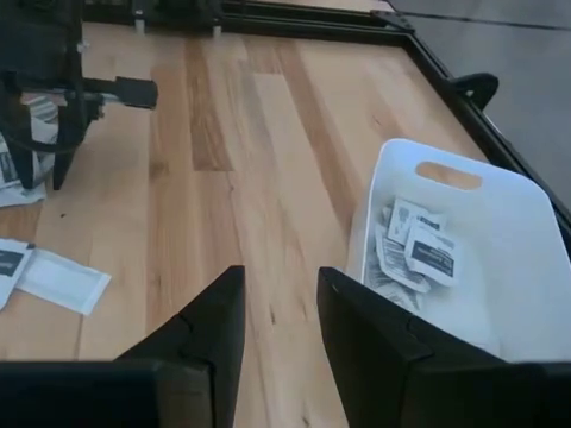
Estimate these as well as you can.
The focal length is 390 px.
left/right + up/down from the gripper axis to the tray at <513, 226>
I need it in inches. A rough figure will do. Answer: right 8; down 3
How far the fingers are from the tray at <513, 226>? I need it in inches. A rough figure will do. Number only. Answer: 12
